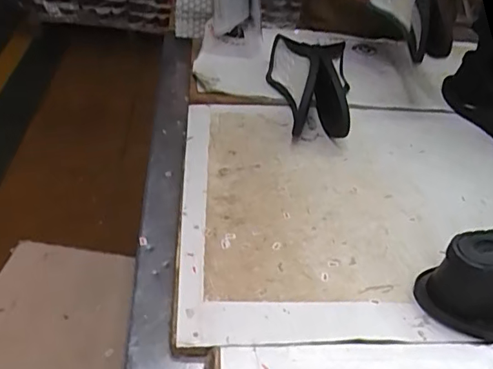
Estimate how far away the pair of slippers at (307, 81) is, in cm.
76.3
